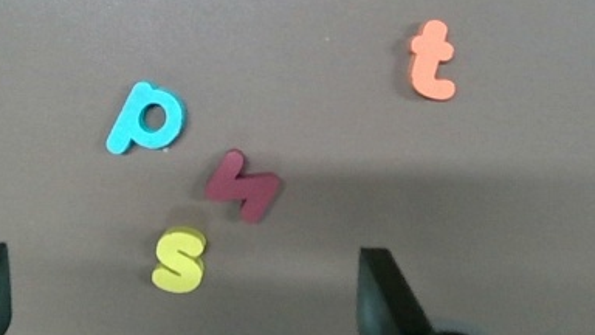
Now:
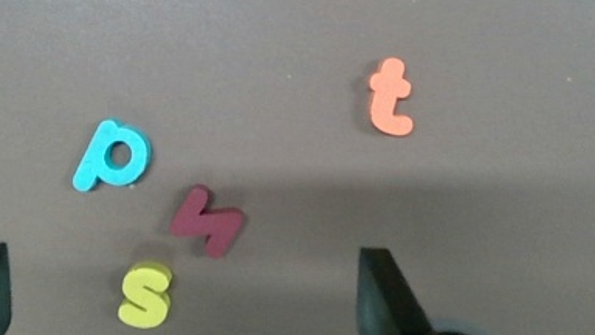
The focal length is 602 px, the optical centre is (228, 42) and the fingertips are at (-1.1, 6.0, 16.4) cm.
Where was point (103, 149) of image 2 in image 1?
[137, 111]
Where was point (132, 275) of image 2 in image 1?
[166, 239]
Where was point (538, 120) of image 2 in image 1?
[583, 86]
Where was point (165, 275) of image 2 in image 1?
[199, 239]
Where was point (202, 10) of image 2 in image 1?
out of view
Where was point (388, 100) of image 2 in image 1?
[430, 63]
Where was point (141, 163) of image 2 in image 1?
[176, 126]
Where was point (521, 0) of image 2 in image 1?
out of view
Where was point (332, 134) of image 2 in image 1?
[371, 98]
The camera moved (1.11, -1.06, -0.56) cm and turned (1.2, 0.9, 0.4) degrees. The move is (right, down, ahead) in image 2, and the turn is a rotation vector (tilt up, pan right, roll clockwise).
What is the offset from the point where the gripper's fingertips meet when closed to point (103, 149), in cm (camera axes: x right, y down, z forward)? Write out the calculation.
In image 1: (137, 111)
Lens distortion: small
Without the rotation = (137, 111) rotated by (-1.2, -0.9, -0.4) degrees = (128, 125)
Disparity in x = 128 − 103 = 25 px
Pixels from centre = 128 − 228 = -100 px
Depth = (focal length × move right − pixels from centre × move ahead) ÷ disparity = (602 × 1.11 − (-100) × (-0.56)) ÷ 25 = (668.22 − 56) ÷ 25 = 612.22 ÷ 25 = 24.5 cm
Right of the camera = (x − centre x) × depth ÷ focal length = (103 − 228) × 24.5 ÷ 602 = -5.1 cm
Down from the camera = (y − centre y) × depth ÷ focal length = (149 − 42) × 24.5 ÷ 602 = 4.4 cm
From the fingertips = (right, down, depth) − fingertips = (-5.1, 4.4, 24.5) − (-1.1, 6.0, 16.4) = (-4.0, -1.6, 8.1) cm
Between the fingers? no
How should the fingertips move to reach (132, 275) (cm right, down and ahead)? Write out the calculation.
In image 1: (166, 239)
Lens distortion: small
Without the rotation = (166, 239) rotated by (-1.2, -0.9, -0.4) degrees = (157, 254)
Disparity in x = 157 − 132 = 25 px
Pixels from centre = 157 − 228 = -71 px
Depth = (focal length × move right − pixels from centre × move ahead) ÷ disparity = (602 × 1.11 − (-71) × (-0.56)) ÷ 25 = (668.22 − 39.76) ÷ 25 = 628.46 ÷ 25 = 25.1 cm
Right of the camera = (x − centre x) × depth ÷ focal length = (132 − 228) × 25.1 ÷ 602 = -4.0 cm
Down from the camera = (y − centre y) × depth ÷ focal length = (275 − 42) × 25.1 ÷ 602 = 9.7 cm
From the fingertips = (right, down, depth) − fingertips = (-4.0, 9.7, 25.1) − (-1.1, 6.0, 16.4) = (-2.9, 3.7, 8.7) cm
Between the fingers? no
